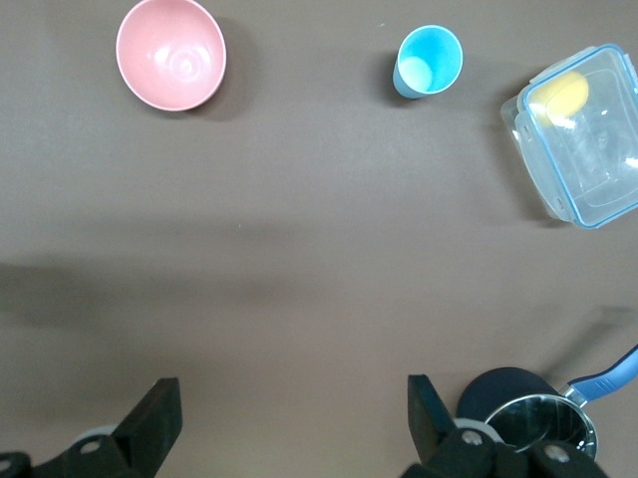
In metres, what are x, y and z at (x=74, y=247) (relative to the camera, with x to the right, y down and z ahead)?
(-0.360, 0.010, 0.558)

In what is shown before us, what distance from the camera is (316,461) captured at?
2.039ft

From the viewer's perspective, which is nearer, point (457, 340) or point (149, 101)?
point (149, 101)

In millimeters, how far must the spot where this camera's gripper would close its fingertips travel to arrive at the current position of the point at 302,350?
439

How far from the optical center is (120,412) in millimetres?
602

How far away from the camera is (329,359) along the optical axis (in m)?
0.592

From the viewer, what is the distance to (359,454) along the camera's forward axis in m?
0.621

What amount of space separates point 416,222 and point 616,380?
33.5 cm

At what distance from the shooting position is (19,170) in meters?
0.538

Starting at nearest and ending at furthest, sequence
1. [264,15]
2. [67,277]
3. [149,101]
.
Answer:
[149,101]
[264,15]
[67,277]

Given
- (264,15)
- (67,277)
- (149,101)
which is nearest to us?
(149,101)

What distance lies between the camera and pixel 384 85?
529mm

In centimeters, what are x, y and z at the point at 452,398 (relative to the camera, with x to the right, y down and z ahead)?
(20.6, 25.1, 60.7)

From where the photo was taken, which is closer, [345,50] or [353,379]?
[345,50]

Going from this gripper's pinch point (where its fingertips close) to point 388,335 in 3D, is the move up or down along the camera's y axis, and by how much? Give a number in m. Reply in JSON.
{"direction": "down", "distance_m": 0.084}

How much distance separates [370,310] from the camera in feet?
1.903

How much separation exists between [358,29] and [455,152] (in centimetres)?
21.5

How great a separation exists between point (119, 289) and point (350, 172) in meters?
0.381

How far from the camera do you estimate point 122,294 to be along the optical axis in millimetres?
570

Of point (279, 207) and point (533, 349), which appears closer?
point (279, 207)

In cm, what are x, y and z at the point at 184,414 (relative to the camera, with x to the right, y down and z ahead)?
(-21.5, 27.5, 60.4)

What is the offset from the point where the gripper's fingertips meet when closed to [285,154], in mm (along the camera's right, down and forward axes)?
(-40, -180, 377)

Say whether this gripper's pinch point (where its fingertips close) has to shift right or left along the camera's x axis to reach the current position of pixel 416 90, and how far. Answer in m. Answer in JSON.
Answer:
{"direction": "right", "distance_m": 0.128}

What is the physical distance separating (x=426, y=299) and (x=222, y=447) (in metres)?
0.401

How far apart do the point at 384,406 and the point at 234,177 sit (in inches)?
16.56

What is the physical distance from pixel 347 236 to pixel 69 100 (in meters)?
0.429

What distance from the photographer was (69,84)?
521 millimetres
